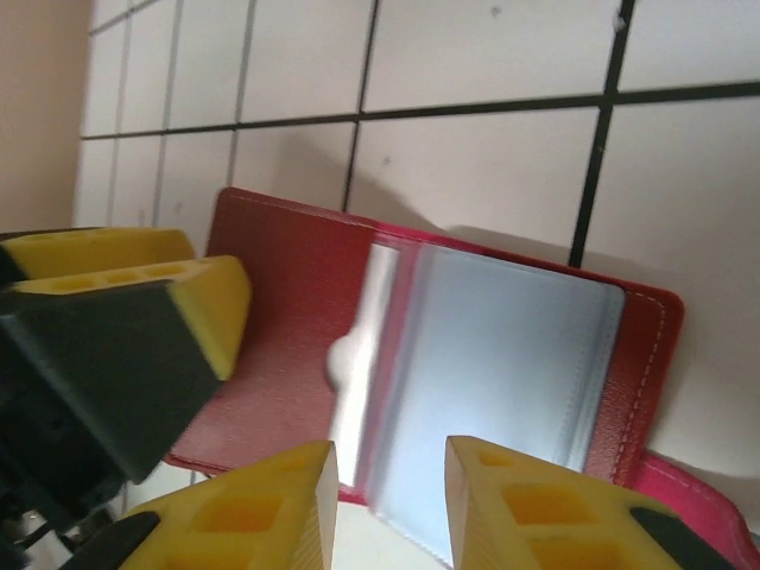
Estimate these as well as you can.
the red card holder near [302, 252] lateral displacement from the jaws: left by 3.0 cm
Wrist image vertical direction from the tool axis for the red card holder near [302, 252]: up
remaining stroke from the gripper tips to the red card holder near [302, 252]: 8.6 cm
